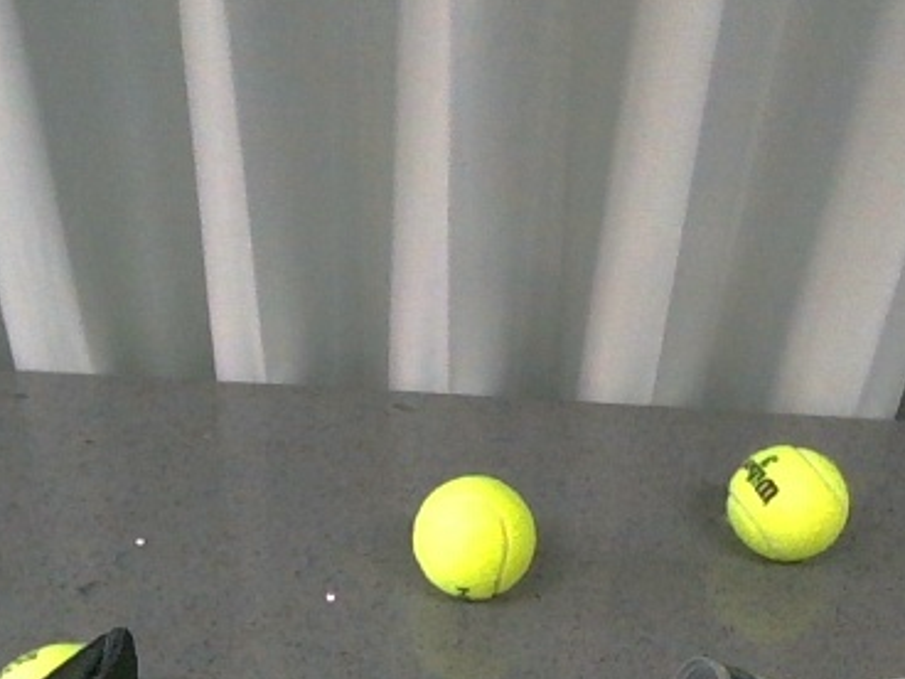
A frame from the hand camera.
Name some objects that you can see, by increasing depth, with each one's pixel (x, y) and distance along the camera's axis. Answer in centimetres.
yellow tennis ball: [473, 537]; 51.9 cm
yellow tennis ball: [785, 503]; 55.9 cm

